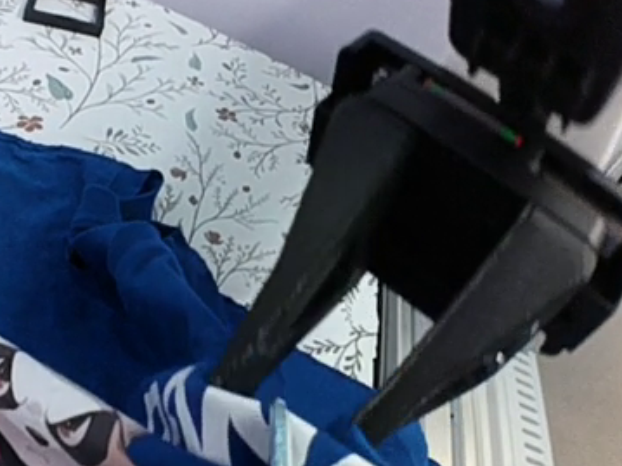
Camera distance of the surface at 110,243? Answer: Depth: 27.7 centimetres.
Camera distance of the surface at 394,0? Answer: Depth: 58.5 centimetres.
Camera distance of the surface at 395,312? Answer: Depth: 39.0 centimetres.
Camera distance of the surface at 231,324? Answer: Depth: 30.9 centimetres.
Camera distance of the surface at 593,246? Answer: Depth: 13.0 centimetres.
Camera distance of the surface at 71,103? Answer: Depth: 38.1 centimetres.
